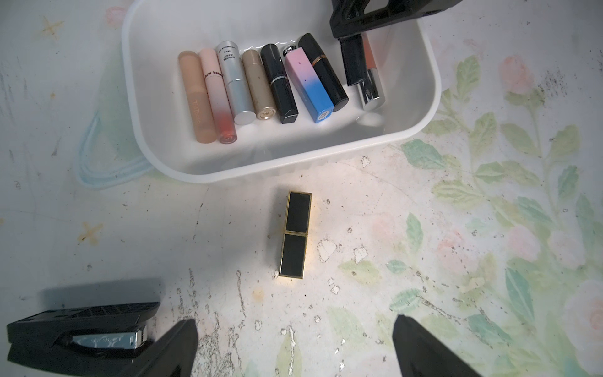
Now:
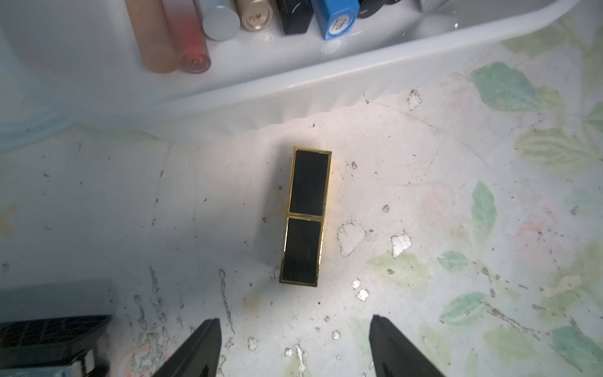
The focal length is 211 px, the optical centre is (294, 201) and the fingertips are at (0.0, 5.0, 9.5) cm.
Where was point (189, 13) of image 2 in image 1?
[227, 113]
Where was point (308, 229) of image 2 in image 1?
[297, 240]
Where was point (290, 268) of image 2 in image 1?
[285, 266]
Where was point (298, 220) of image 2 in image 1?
[291, 235]
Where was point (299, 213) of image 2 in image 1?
[292, 230]
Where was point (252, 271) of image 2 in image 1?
[259, 272]
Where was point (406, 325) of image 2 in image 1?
[366, 312]
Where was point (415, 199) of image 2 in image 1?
[368, 224]
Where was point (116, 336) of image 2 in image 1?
[162, 319]
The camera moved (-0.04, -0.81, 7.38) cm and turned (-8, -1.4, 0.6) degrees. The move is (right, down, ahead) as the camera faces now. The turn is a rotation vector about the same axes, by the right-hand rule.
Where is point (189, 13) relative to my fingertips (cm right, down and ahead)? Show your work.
Same point in image 1: (227, 113)
Lens distortion: small
With the camera's turn undone = (227, 113) rotated by (8, 1.4, -0.6) degrees = (227, 78)
Disparity in y = 78 - 13 = 65 px
Pixels from centre = 78 - 201 = -123 px
Depth = (focal length × move down - pixels from centre × move ahead) / disparity = (211 × (-0.81) - (-123) × 7.38) / 65 = (-170.91 - (-907.74)) / 65 = 736.83 / 65 = 11.3 cm
Right of the camera ≈ -5.6 cm
Down from the camera ≈ -9.4 cm
Offset = (right, down, depth) - fingertips = (-5.6, -9.4, 11.3) - (0.0, 5.0, 9.5) = (-5.6, -14.4, 1.8) cm
Between the fingers? no
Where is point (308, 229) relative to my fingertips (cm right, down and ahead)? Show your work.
Same point in image 1: (297, 240)
Lens distortion: small, but non-square pixels can throw off triangulation
Depth by eye ≈ 12.4 cm
Right of the camera = (x - centre x) × depth / focal length = (308 - 294) × 12.4 / 211 = 0.8 cm
Down from the camera = (y - centre y) × depth / focal length = (229 - 201) × 12.4 / 211 = 1.6 cm
Offset = (right, down, depth) - fingertips = (0.8, 1.6, 12.4) - (0.0, 5.0, 9.5) = (0.8, -3.4, 2.9) cm
Between the fingers? no
